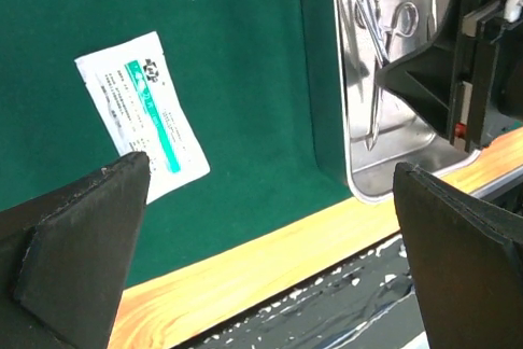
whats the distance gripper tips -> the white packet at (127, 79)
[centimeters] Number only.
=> 12.6
